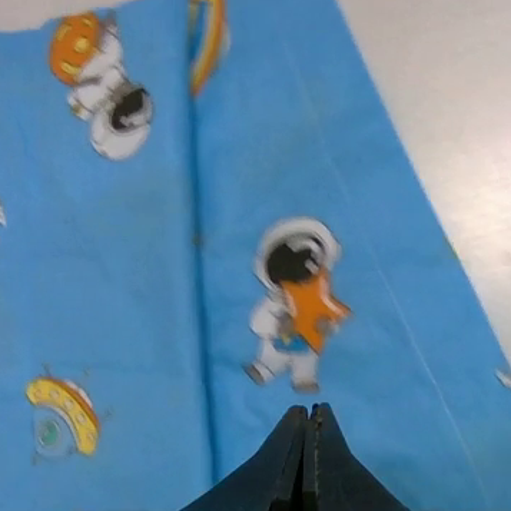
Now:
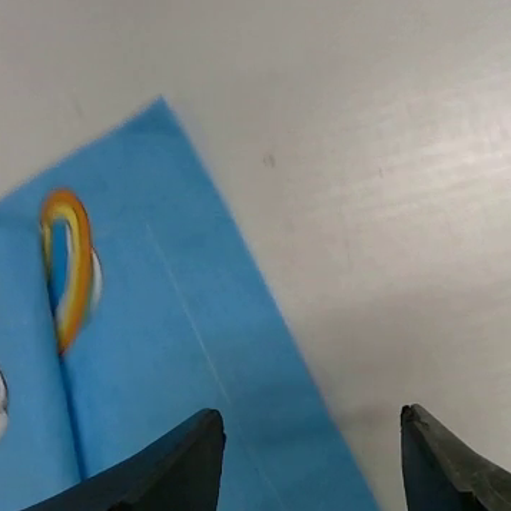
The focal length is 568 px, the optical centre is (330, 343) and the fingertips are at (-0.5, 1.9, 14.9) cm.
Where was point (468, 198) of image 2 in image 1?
out of view
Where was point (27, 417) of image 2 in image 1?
[163, 128]
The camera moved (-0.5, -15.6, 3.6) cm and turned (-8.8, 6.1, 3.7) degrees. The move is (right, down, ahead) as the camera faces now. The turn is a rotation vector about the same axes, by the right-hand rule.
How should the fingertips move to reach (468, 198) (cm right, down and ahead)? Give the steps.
Match in image 1: out of view, so can't triangulate
Depth ≈ 17.6 cm
Right of the camera = (x − centre x) × depth ÷ focal length = (468 − 330) × 17.6 ÷ 568 = 4.3 cm
Down from the camera = (y − centre y) × depth ÷ focal length = (198 − 343) × 17.6 ÷ 568 = -4.5 cm
Offset = (right, down, depth) − fingertips = (4.3, -4.5, 17.6) − (-0.5, 1.9, 14.9) = (4.8, -6.4, 2.7) cm
Would closing now pinch that exact spot? no
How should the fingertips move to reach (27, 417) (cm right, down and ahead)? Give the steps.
Match in image 1: (163, 128)
Lens distortion: small
Without the rotation = (163, 128) rotated by (8.8, -6.1, -3.7) degrees = (61, 25)
Parallax in y = 25 − 417 = -392 px
Pixels from centre = 25 − 343 = -318 px
Depth = (focal length × move down − pixels from centre × move ahead) ÷ parallax = (568 × (-15.6) − (-318) × 3.6) ÷ (-392) = (-8860.8 − (-1144.8)) ÷ (-392) = -7716 ÷ (-392) = 19.7 cm
Right of the camera = (x − centre x) × depth ÷ focal length = (27 − 330) × 19.7 ÷ 568 = -10.5 cm
Down from the camera = (y − centre y) × depth ÷ focal length = (417 − 343) × 19.7 ÷ 568 = 2.6 cm
Offset = (right, down, depth) − fingertips = (-10.5, 2.6, 19.7) − (-0.5, 1.9, 14.9) = (-10.0, 0.7, 4.8) cm
Would closing now pinch that exact spot? no
